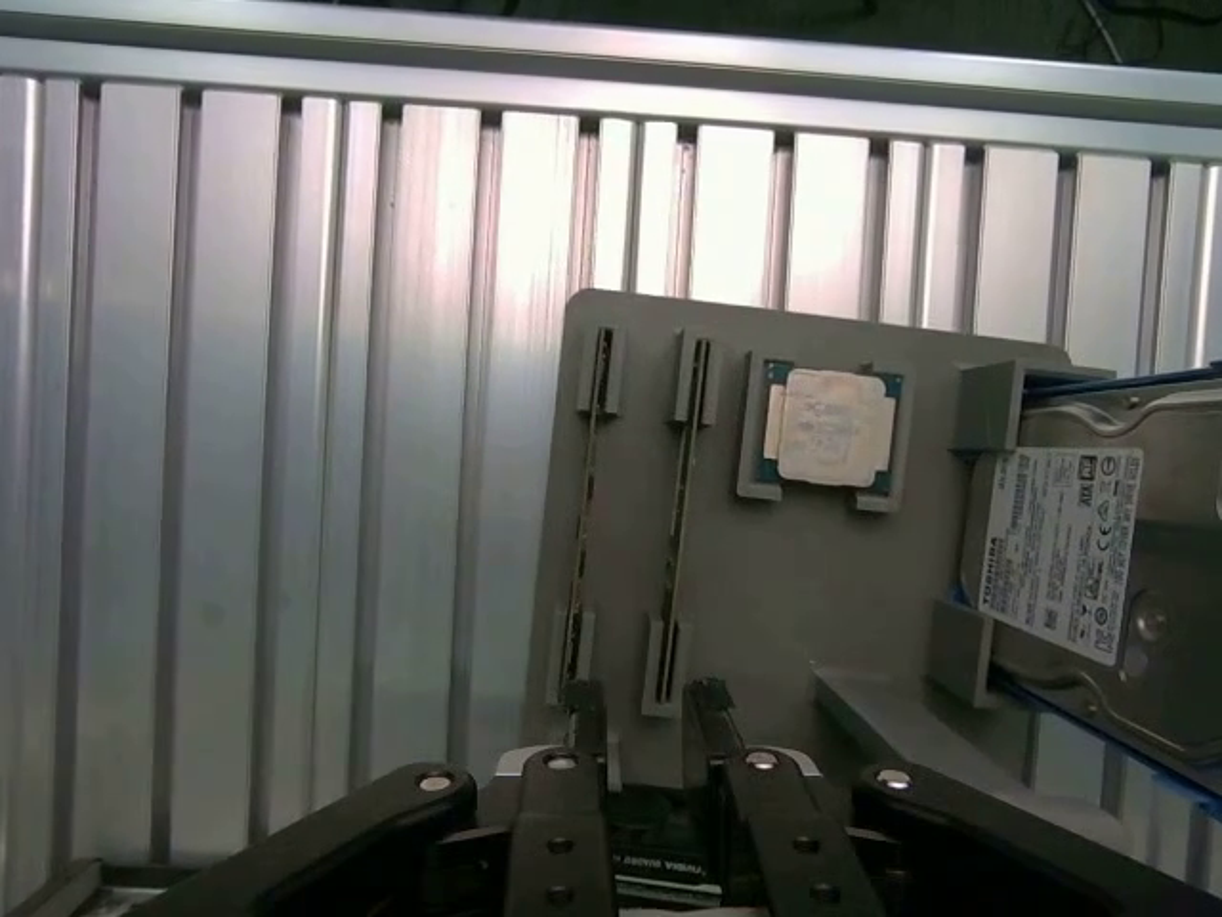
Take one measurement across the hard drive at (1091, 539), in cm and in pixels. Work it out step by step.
Real span ≈ 10.8 cm
Edge pixels: (1091, 383), (1091, 726)
Apparent span = 726 − 383 = 343 px
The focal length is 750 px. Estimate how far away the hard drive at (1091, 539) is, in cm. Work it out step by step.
Distance = focal length × real span / apparent span = 750 × 10.8 / 343 = 23.6 cm
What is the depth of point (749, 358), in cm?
29.3
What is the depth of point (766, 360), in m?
0.290
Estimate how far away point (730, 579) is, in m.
0.300
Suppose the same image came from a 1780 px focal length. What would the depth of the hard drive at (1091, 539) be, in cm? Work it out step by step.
Distance = focal length × real span / apparent span = 1780 × 10.8 / 343 = 56.0 cm
